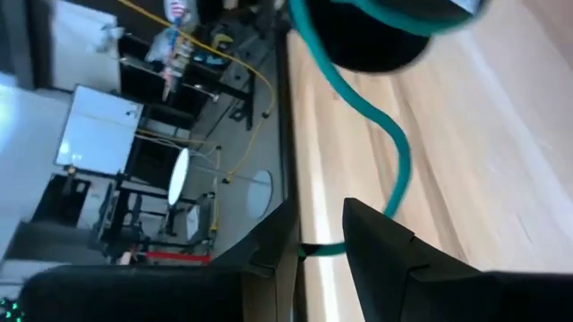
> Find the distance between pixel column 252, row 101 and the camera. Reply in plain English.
Close to 3.08 m.
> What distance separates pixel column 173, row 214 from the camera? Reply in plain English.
Somewhere near 3.99 m.
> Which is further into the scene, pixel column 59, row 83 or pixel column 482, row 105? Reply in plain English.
I'd go with pixel column 59, row 83.
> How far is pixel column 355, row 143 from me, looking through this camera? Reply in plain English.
Looks like 0.35 m.
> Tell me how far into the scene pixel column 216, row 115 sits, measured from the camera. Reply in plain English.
Approximately 4.17 m.
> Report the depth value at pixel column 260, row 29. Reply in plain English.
The camera is 3.40 m from pixel column 260, row 29.
